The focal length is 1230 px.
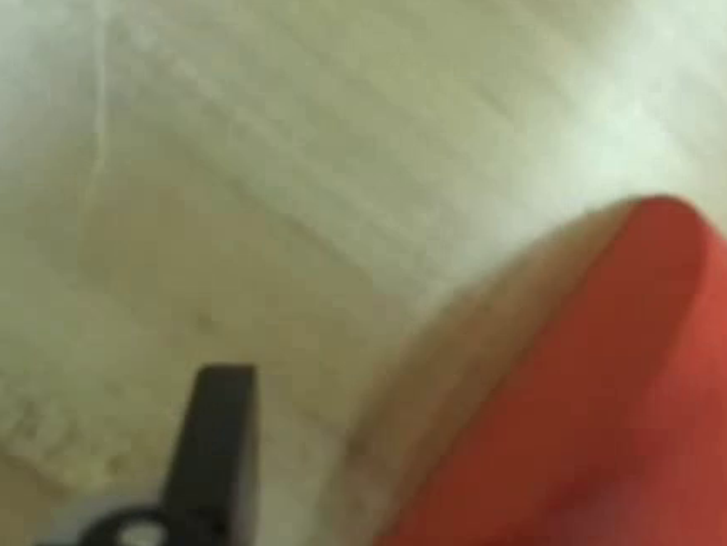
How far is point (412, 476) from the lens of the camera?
0.206 metres

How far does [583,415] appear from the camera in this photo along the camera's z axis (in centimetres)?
18.5

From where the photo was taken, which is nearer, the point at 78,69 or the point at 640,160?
the point at 78,69

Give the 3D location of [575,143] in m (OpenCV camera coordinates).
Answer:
(0.037, -0.022, 0.212)

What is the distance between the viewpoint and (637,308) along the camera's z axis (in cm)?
19.3

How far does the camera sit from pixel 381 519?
0.204m

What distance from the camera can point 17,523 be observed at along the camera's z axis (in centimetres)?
18.7

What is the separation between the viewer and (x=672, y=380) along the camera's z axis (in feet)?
0.587

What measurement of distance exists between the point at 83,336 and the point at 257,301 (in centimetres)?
2.8

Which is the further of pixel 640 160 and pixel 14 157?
pixel 640 160

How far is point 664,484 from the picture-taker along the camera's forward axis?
0.179 metres

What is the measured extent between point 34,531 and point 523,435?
77 mm

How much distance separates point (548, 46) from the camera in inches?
8.28

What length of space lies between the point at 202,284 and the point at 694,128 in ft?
0.302

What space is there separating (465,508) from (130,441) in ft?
0.175

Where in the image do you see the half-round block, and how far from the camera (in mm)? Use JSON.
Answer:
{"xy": [667, 467], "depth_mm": 179}

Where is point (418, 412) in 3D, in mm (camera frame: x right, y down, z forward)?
(9, 23, 206)
